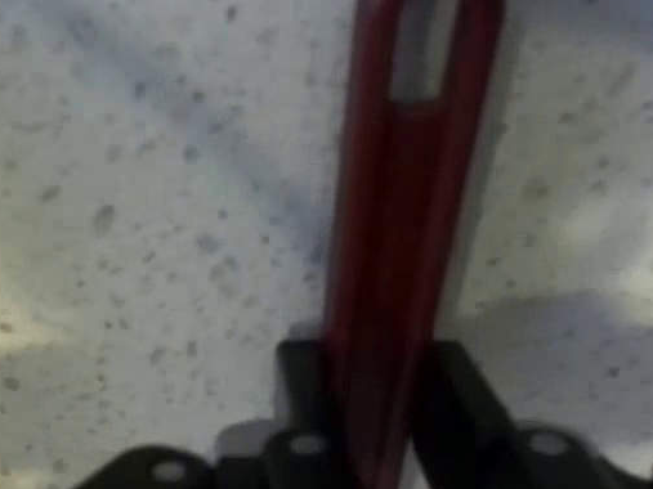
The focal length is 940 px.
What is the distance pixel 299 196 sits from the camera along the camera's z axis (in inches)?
5.99

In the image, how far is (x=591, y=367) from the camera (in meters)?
0.19

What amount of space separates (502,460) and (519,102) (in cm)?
5.6

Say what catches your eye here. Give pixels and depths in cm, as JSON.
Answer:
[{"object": "red handle", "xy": [401, 220], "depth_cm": 14.8}]

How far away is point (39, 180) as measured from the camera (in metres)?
0.14

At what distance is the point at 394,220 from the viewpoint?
0.484 ft

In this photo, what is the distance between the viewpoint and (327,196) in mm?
153

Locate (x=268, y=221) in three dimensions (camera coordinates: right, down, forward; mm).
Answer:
(-10, -4, 153)

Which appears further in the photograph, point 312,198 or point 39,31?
point 312,198

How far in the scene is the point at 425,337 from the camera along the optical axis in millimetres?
162

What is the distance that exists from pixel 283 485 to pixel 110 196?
55 millimetres

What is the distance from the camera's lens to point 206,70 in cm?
13.7

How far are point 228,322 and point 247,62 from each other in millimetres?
47

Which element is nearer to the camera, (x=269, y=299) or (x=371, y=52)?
(x=371, y=52)

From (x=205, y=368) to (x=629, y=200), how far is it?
0.08 metres

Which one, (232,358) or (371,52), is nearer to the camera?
(371,52)

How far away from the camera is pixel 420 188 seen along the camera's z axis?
0.15 m

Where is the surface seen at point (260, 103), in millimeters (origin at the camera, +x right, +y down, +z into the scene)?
(-10, -21, 141)
